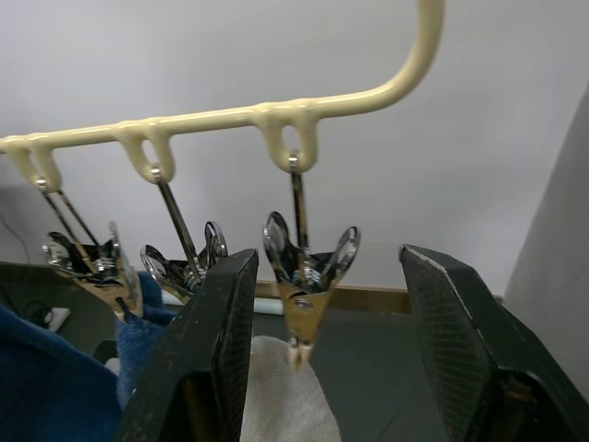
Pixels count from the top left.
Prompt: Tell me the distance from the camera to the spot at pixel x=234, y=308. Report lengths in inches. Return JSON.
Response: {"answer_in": 2.9}

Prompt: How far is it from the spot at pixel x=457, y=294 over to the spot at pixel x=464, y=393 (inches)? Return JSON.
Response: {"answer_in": 0.7}

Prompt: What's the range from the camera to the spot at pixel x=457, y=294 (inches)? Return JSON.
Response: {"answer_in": 2.9}

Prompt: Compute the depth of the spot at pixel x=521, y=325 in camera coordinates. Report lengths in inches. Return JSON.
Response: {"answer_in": 2.6}

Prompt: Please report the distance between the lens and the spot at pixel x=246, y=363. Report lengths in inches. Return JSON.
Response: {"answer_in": 3.2}

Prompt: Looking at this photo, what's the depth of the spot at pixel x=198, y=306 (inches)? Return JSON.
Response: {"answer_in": 2.8}

